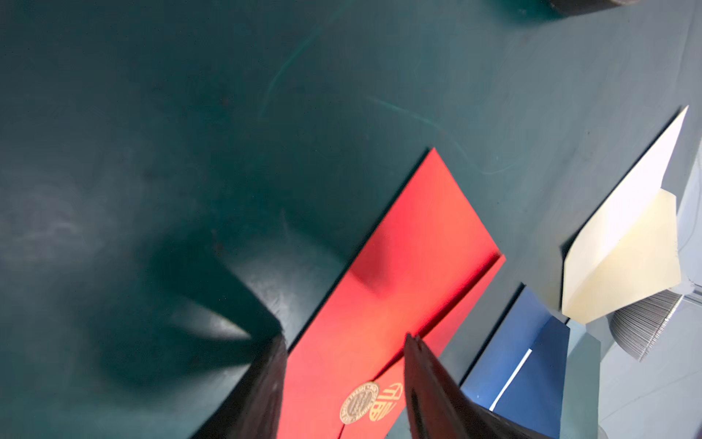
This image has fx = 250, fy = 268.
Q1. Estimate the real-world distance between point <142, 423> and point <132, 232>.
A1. 6.2cm

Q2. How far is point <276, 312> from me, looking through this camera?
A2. 8.9cm

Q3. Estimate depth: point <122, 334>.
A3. 6.7cm

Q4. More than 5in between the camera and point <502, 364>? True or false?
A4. True

